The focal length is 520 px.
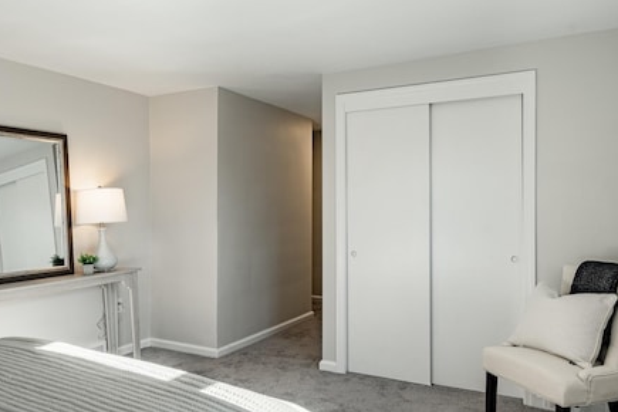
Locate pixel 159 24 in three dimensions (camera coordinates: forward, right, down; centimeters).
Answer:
(295, -86, -104)

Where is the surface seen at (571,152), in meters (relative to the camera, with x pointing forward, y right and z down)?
(3.27, 1.62, -0.33)

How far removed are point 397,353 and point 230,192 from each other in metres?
1.96

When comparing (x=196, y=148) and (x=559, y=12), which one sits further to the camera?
(x=196, y=148)

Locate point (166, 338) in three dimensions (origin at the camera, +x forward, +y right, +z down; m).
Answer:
(4.64, -1.30, 1.21)

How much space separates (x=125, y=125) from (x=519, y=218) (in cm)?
326

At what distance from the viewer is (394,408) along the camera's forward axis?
10.7ft

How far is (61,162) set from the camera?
3.89m

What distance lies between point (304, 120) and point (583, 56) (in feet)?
10.3

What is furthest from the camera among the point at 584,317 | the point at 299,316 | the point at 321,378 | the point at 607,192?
the point at 299,316

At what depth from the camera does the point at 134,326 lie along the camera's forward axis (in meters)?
4.04

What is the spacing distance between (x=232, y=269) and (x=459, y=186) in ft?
6.87

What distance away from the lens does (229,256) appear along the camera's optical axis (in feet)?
14.9

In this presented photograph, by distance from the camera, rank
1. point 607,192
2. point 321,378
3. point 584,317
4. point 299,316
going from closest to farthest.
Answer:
point 584,317
point 607,192
point 321,378
point 299,316

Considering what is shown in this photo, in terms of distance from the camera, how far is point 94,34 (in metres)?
3.10

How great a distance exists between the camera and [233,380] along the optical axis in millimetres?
3764

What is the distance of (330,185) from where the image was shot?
4.05 metres

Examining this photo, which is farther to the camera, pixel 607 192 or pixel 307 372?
pixel 307 372

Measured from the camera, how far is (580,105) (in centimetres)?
326

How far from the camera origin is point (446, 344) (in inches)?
145

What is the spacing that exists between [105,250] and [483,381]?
2964mm

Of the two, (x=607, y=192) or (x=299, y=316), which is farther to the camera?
(x=299, y=316)

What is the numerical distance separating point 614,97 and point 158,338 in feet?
13.1
